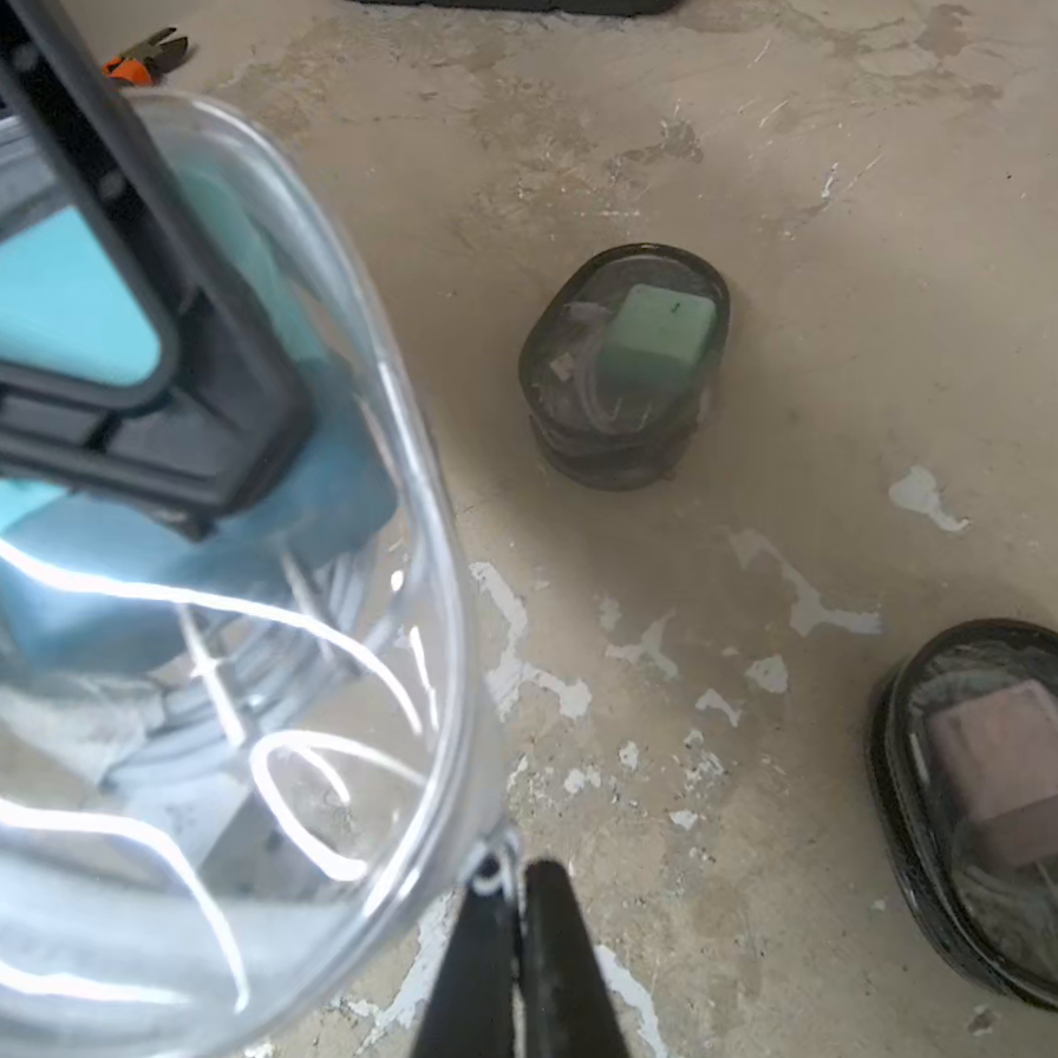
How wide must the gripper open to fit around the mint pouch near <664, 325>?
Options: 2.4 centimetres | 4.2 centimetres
4.2 centimetres
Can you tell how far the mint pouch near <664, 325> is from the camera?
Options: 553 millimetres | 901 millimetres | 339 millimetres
339 millimetres
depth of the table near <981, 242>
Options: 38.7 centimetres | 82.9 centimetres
38.7 centimetres
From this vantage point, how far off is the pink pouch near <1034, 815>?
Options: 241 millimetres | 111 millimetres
241 millimetres
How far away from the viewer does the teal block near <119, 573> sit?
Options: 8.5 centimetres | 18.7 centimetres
8.5 centimetres
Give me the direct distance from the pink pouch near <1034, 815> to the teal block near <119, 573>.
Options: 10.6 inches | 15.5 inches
10.6 inches
